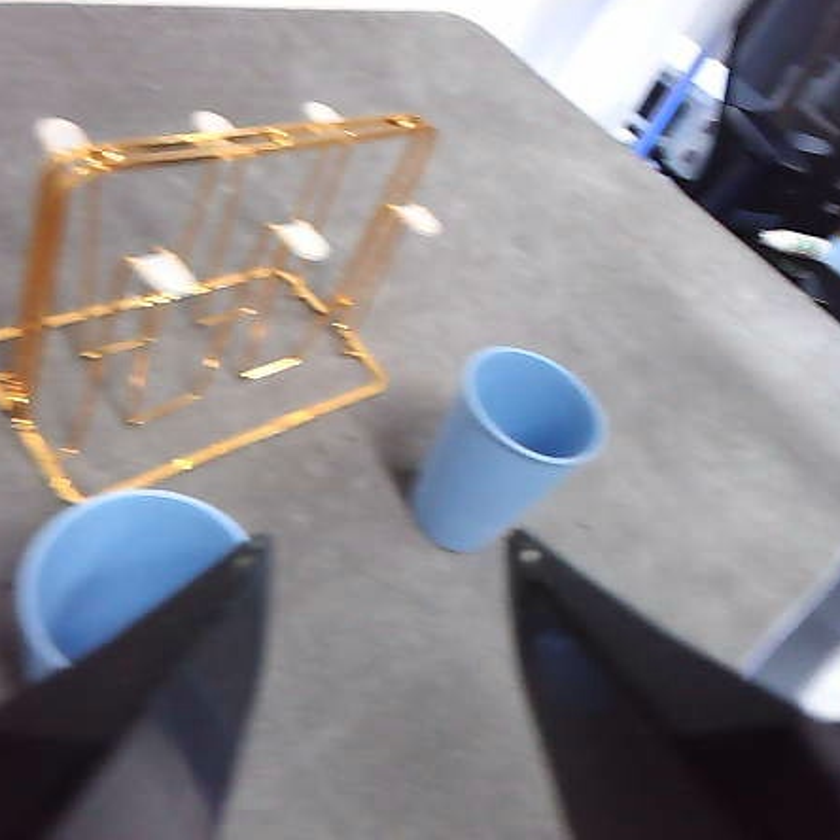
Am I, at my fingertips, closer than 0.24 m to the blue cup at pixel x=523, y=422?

No

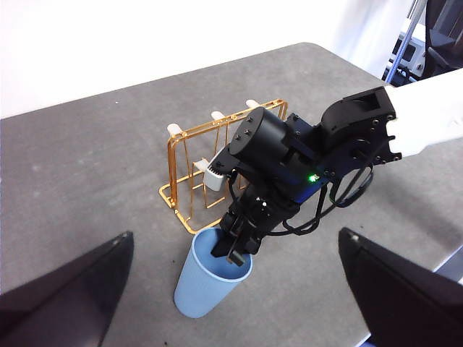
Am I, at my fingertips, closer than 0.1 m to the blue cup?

No

